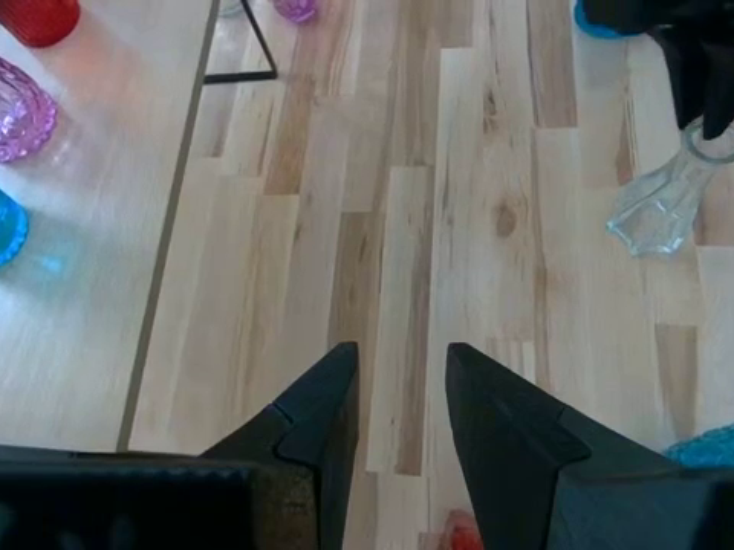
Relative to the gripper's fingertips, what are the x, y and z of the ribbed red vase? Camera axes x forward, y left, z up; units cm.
[28.0, 26.8, 22.4]

